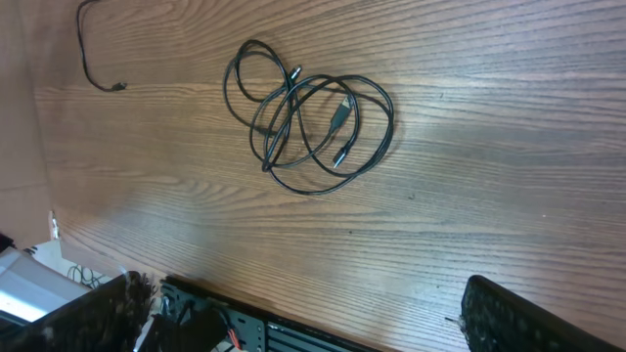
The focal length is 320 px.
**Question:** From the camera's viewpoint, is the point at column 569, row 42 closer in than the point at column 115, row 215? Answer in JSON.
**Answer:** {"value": true}

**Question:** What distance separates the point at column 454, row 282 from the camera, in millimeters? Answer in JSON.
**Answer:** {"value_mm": 377}

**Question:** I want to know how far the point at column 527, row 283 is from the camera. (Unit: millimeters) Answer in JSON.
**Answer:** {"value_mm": 341}

